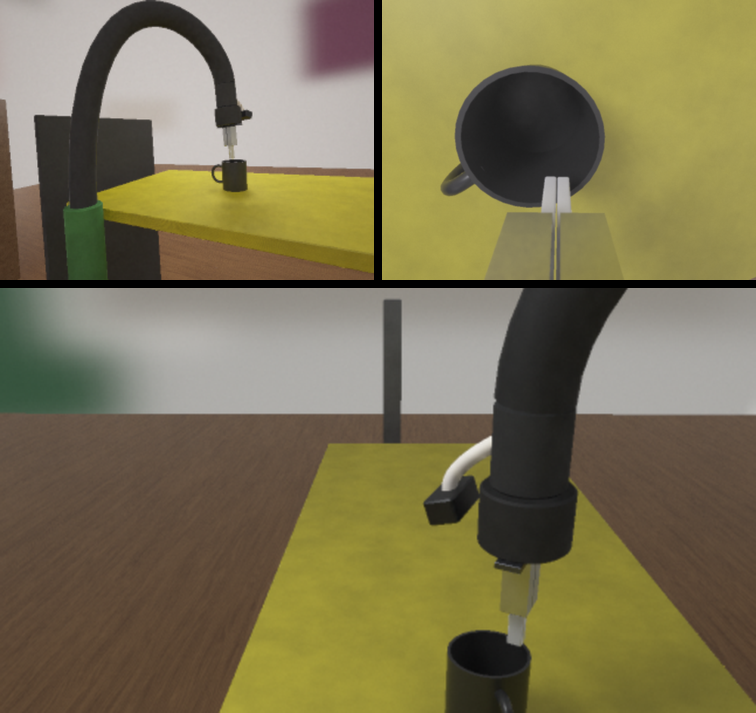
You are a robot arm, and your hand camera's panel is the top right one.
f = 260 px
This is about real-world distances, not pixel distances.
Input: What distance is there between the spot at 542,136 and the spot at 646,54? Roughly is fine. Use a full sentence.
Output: distance from the spot at 542,136 to the spot at 646,54 is roughly 11 centimeters
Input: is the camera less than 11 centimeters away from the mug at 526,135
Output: nope
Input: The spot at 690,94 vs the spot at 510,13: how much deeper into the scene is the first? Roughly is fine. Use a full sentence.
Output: Seen from the camera, the spot at 690,94 lies further off than the spot at 510,13 by about 3 centimeters.
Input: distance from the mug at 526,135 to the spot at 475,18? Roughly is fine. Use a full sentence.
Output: The mug at 526,135 and the spot at 475,18 are 10 centimeters apart.
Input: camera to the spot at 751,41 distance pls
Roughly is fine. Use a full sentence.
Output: The distance from the camera to the spot at 751,41 comes out to 22 centimeters.
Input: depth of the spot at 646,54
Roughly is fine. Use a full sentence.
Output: Measured from the camera, the spot at 646,54 is 21 centimeters away.
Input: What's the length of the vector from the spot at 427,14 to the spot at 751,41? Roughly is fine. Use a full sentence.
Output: The spot at 427,14 and the spot at 751,41 sit about 27 centimeters from each other.
